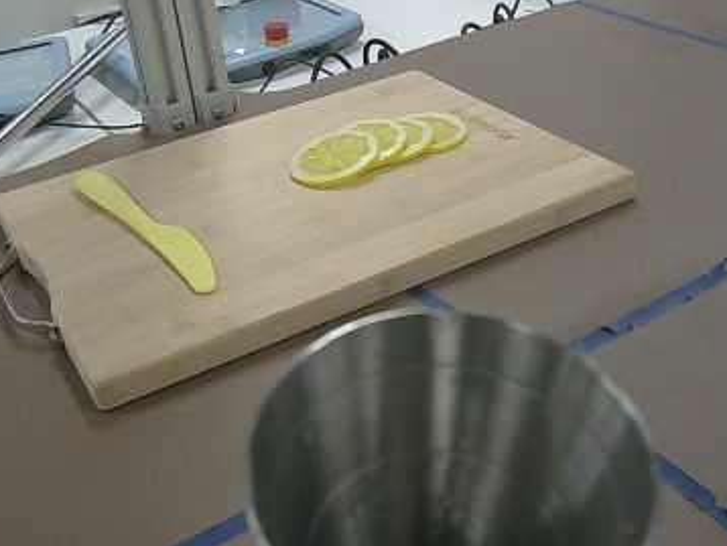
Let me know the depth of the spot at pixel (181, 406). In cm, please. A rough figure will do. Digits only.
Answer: 44
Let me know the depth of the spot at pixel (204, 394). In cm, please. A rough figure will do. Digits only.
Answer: 44
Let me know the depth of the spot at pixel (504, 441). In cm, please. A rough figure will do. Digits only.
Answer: 21
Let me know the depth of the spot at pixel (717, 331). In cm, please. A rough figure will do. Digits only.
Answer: 45
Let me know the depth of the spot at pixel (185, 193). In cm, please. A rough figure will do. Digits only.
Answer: 58
